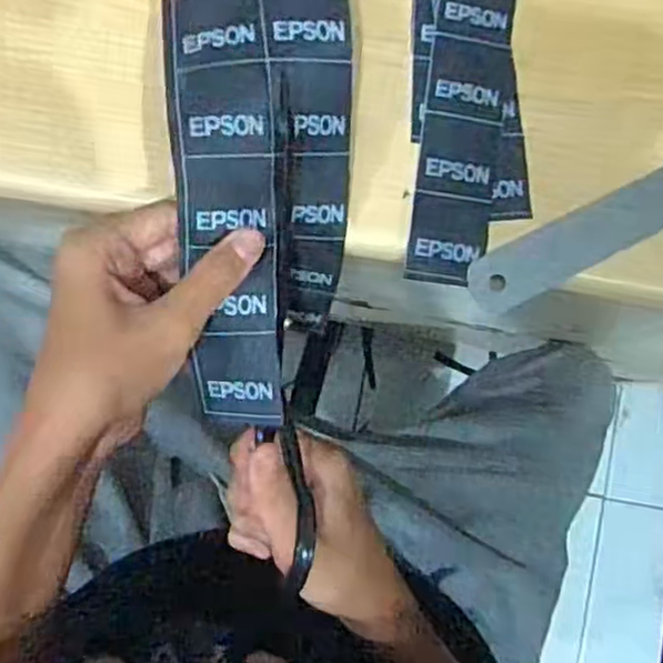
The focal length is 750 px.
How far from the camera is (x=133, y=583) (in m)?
0.450

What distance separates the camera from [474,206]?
1.228 feet

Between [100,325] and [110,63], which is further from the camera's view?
[110,63]

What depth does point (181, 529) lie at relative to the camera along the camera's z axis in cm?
51.1

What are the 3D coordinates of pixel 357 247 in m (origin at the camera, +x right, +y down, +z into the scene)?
(0.012, -0.041, 0.368)

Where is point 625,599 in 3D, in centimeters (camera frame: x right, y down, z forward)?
(45.2, 41.2, 113.6)

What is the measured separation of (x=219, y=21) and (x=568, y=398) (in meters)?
0.499

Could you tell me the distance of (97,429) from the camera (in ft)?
1.011

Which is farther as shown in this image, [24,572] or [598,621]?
[598,621]

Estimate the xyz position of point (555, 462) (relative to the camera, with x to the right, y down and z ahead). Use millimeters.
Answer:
(202, 119, 672)

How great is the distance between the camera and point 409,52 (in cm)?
37.7

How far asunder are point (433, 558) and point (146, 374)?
0.309 metres

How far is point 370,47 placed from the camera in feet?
1.237

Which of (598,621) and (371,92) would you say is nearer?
(371,92)

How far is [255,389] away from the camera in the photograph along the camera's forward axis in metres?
0.345

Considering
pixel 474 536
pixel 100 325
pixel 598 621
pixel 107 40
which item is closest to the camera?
pixel 100 325

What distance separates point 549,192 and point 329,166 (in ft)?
0.379

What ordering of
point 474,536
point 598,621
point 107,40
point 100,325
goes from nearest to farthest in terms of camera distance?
point 100,325 → point 107,40 → point 474,536 → point 598,621

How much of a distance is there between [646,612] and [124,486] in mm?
928

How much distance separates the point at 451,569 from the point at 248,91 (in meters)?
0.367

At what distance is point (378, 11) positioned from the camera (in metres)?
0.378

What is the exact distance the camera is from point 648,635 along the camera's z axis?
1131 millimetres

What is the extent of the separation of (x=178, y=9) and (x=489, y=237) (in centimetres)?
17.9
